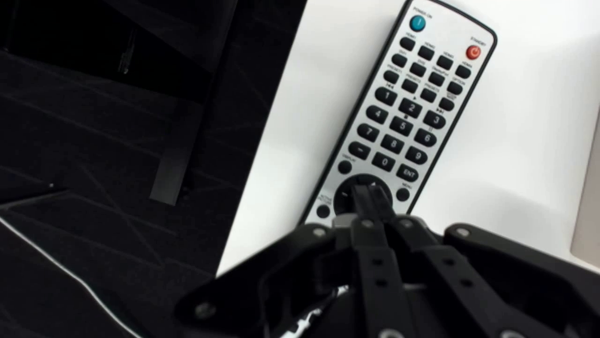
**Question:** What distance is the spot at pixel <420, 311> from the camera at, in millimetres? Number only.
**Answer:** 87

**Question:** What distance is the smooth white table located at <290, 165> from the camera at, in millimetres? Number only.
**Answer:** 198

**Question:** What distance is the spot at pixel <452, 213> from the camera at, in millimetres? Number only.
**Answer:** 206

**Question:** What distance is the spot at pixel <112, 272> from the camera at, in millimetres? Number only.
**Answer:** 899

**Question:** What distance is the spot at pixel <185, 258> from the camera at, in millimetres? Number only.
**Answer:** 901

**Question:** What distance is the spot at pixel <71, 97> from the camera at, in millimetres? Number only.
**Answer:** 850

